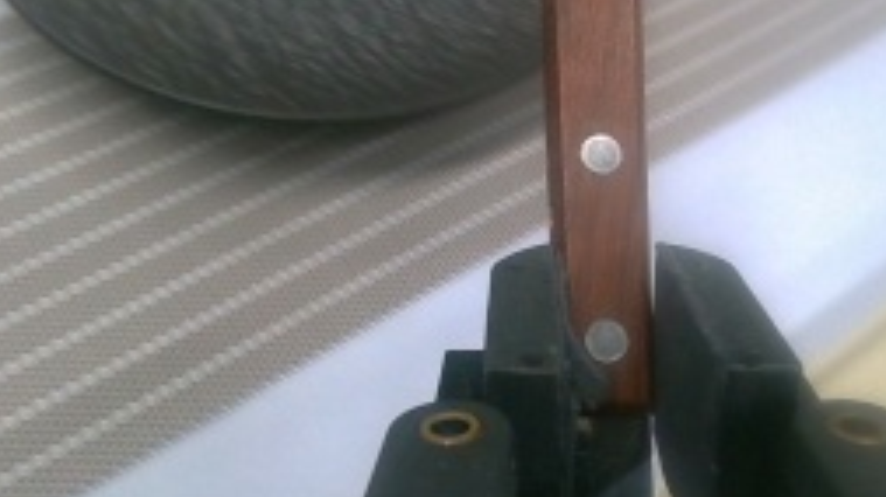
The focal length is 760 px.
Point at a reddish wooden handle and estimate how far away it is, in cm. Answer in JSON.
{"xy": [593, 47], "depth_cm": 10.6}
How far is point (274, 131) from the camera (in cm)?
22.8
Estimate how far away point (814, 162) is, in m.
0.254
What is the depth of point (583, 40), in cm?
10.6
